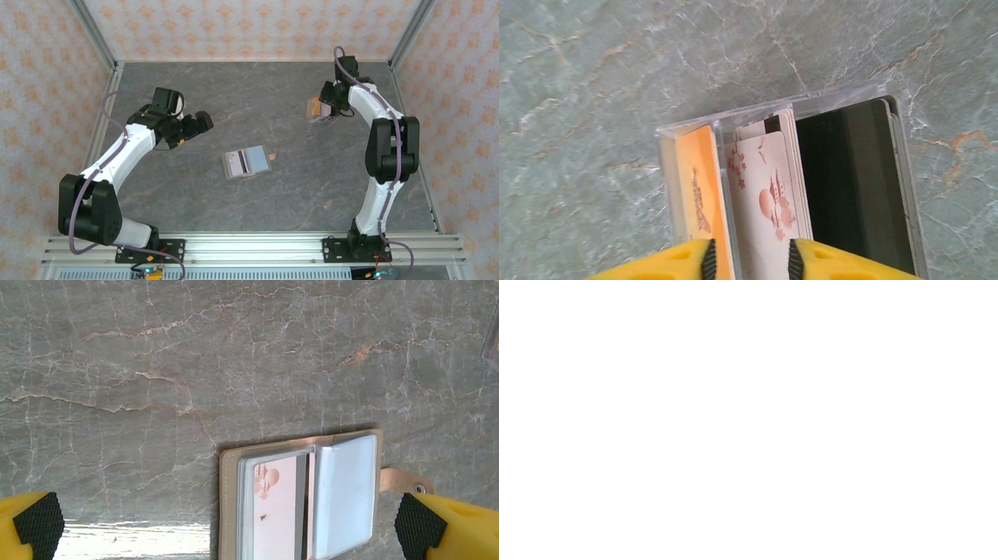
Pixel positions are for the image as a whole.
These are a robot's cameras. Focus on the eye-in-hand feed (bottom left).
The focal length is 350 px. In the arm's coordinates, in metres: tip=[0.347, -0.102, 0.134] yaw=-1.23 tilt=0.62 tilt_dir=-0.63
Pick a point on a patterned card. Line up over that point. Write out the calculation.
Patterned card: pixel (277, 512)
Going straight down, the gripper lands at: (122, 422)
Error right in the picture ≈ 0.100 m
Error up in the picture ≈ -0.076 m
Picture right, in the arm's axes = (cos(yaw), sin(yaw)) = (cos(-1.23), sin(-1.23)) = (0.334, -0.942)
Picture up, in the arm's axes = (-sin(yaw), cos(yaw)) = (0.942, 0.334)
Move = error right * picture right + error up * picture up = 0.100 * (0.334, -0.942) + (-0.076) * (0.942, 0.334) = (-0.038, -0.120) m
Goal = tip + move = (0.347, -0.102) + (-0.038, -0.120) = (0.309, -0.222) m
Distance to move = sqrt((-0.038)^2 + (-0.120)^2) = 0.126 m
Lined up before the move (within 0.02 m)? 0.126 >= 0.02, so no
